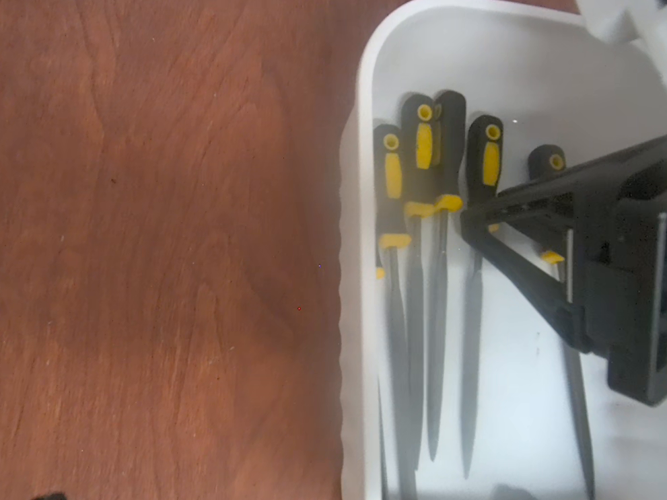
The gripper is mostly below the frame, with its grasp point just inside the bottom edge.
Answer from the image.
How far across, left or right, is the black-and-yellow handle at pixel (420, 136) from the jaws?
74 millimeters right
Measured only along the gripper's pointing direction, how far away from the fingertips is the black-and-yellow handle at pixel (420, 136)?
approx. 185 millimeters
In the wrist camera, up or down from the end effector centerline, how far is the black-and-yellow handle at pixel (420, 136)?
25 millimeters up
